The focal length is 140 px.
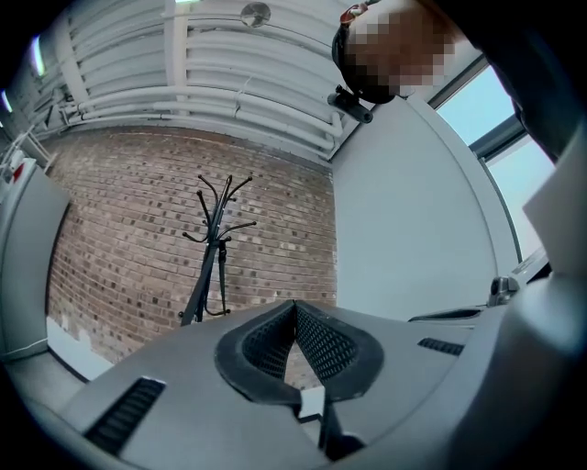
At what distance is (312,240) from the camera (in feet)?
3.843

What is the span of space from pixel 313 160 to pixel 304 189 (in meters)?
0.508

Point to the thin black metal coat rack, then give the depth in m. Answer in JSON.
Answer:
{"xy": [218, 240], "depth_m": 0.567}

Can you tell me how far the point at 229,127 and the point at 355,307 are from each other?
76.58 inches

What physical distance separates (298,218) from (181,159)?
118.4 cm

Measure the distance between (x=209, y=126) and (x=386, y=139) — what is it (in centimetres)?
171.4

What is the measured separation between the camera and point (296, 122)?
44.76 inches

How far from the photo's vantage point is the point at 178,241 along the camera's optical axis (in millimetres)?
770

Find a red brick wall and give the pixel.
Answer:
(118, 211)

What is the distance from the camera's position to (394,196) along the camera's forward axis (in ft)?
2.708

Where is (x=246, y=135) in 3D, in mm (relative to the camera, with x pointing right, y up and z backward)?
(-512, 1057, -1258)

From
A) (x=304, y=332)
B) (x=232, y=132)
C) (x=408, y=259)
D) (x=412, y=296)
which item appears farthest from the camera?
(x=232, y=132)

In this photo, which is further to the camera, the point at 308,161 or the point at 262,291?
the point at 308,161

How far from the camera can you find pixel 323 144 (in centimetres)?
124.7

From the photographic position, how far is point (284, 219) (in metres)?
1.130

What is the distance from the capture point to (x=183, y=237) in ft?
2.605

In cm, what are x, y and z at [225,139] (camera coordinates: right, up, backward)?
(-69.9, 95.5, -116.3)

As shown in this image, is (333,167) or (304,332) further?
(333,167)

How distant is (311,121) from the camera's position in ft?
3.377
